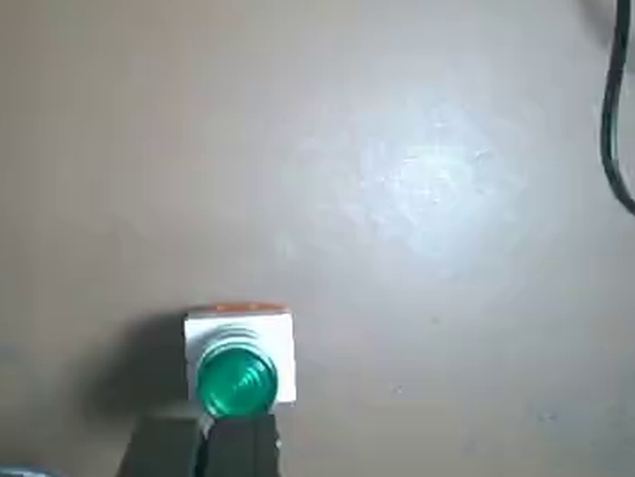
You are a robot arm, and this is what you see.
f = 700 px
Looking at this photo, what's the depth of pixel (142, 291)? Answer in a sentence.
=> From the viewpoint of this photo, pixel (142, 291) is 10.8 in away.
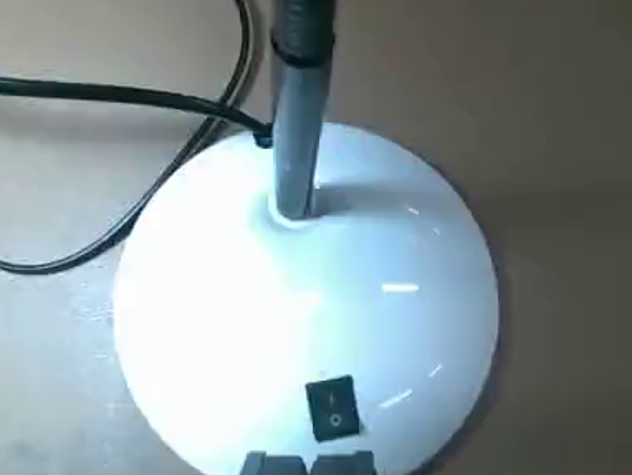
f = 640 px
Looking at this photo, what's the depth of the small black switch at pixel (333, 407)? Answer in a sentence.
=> From the viewpoint of this photo, the small black switch at pixel (333, 407) is 8.1 in away.
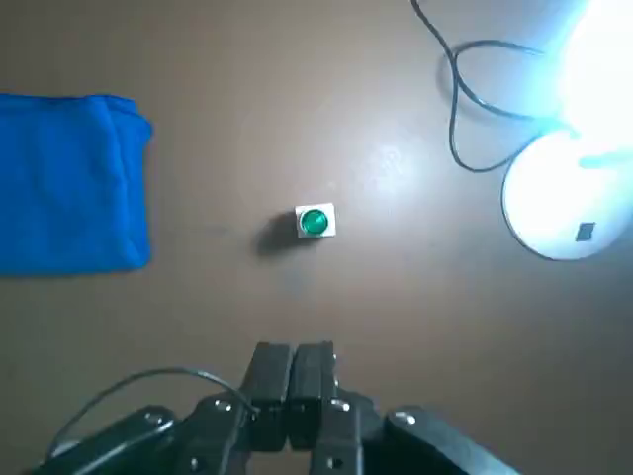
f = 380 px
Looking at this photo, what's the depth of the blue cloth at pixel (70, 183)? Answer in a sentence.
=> From the viewpoint of this photo, the blue cloth at pixel (70, 183) is 14.9 in away.
